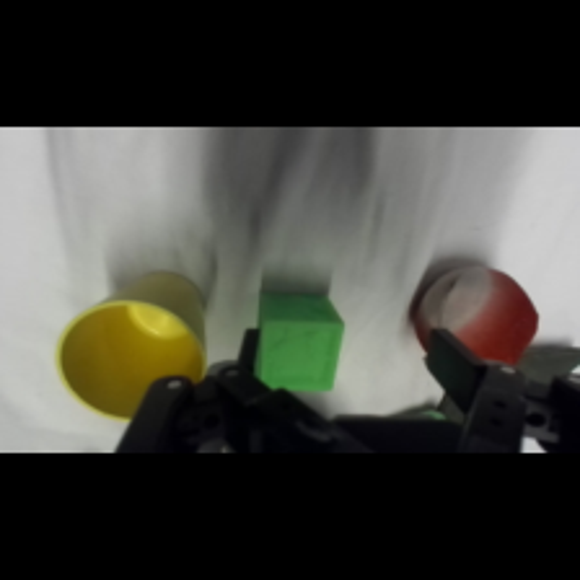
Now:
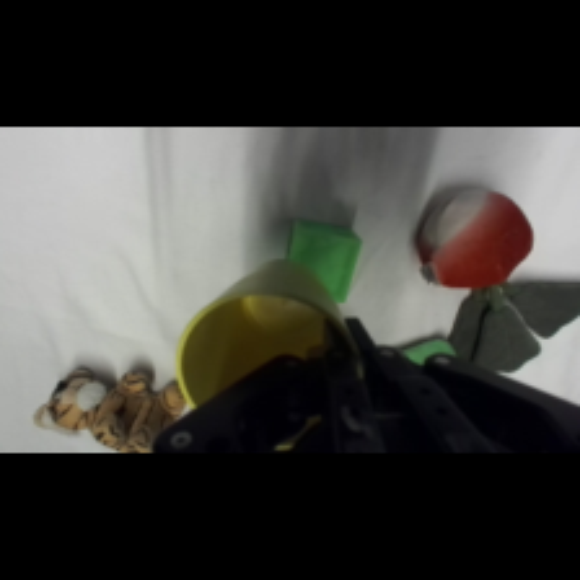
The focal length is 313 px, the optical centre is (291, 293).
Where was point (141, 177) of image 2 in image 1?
[81, 251]
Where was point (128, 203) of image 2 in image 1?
[64, 281]
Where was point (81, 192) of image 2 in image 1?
out of view
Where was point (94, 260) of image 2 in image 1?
[20, 349]
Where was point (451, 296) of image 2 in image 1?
hidden
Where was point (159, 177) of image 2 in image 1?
[106, 251]
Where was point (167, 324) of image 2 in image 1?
hidden
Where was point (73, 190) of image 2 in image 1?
out of view
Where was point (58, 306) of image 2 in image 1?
out of view
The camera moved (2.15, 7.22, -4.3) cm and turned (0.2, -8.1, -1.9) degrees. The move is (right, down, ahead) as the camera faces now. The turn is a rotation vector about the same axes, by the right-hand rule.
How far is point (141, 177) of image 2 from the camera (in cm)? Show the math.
In image 1: (81, 251)
Lens distortion: small
Corrected for the turn = (81, 251) rotated by (-0.2, 8.1, 1.9) degrees = (141, 250)
Disparity in y = 250 - 177 = 73 px
Pixels from centre = 250 - 293 = -43 px
Depth = (focal length × move down - pixels from centre × move ahead) / disparity = (313 × 7.22 - (-43) × (-4.3)) / 73 = (2259.86 - 184.9) / 73 = 2074.96 / 73 = 28.4 cm
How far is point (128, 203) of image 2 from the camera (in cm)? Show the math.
In image 1: (64, 281)
Lens distortion: small
Corrected for the turn = (64, 281) rotated by (-0.2, 8.1, 1.9) degrees = (126, 277)
Disparity in y = 277 - 203 = 74 px
Pixels from centre = 277 - 293 = -16 px
Depth = (focal length × move down - pixels from centre × move ahead) / disparity = (313 × 7.22 - (-16) × (-4.3)) / 74 = (2259.86 - 68.8) / 74 = 2191.06 / 74 = 29.6 cm
